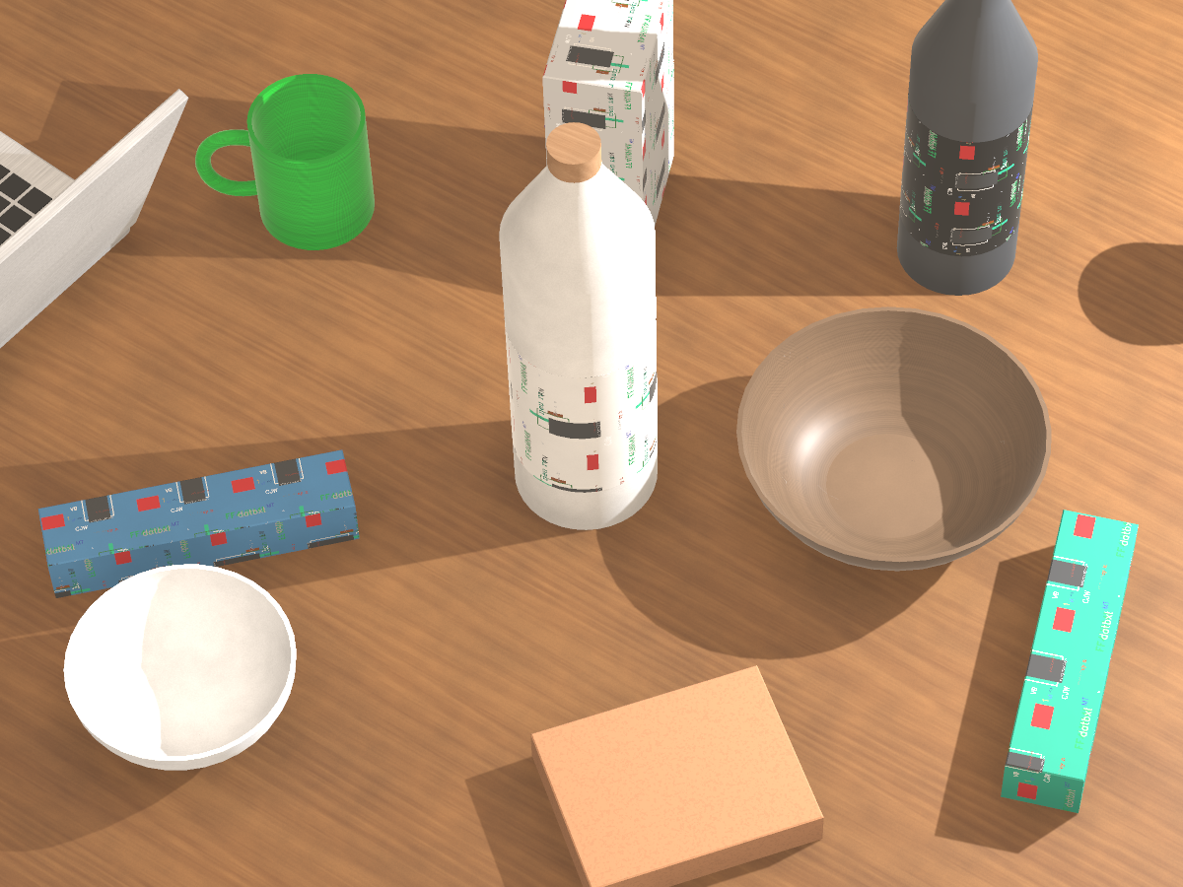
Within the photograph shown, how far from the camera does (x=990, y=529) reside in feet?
7.234

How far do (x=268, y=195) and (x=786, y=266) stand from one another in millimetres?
333

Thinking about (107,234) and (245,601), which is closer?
(245,601)

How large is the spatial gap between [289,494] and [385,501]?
0.226 feet

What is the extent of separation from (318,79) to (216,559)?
32.9cm

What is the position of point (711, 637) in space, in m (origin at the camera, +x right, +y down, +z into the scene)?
(0.071, 0.115, 2.199)

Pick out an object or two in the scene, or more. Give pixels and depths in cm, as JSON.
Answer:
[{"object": "bowl", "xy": [180, 666], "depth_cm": 219.0}]

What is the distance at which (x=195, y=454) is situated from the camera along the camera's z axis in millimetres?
2285

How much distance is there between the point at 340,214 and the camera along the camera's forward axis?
2.355 m

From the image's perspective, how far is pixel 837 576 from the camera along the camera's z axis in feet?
7.292

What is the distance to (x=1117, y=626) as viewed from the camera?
2.171m

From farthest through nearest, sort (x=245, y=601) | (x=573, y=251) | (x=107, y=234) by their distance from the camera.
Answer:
(x=107, y=234) > (x=245, y=601) > (x=573, y=251)

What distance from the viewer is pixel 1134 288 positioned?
234.5 centimetres

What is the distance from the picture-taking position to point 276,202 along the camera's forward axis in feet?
7.705

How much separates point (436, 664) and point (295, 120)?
0.400 m

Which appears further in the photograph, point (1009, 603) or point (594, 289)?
point (1009, 603)

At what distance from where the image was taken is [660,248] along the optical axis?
2372mm

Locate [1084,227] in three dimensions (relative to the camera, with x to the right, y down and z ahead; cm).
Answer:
(31.7, -13.9, 237.5)
